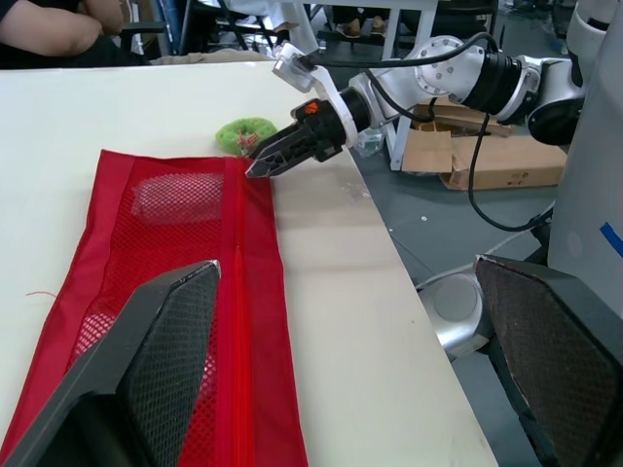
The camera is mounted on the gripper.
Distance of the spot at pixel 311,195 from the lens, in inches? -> 15.5 in
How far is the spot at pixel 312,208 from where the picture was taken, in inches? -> 14.9 in
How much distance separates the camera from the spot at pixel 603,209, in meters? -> 0.260 m
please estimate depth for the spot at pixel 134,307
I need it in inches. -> 2.8 in
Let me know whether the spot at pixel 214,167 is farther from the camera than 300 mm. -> Yes
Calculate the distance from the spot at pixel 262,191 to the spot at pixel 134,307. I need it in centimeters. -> 31.8 cm
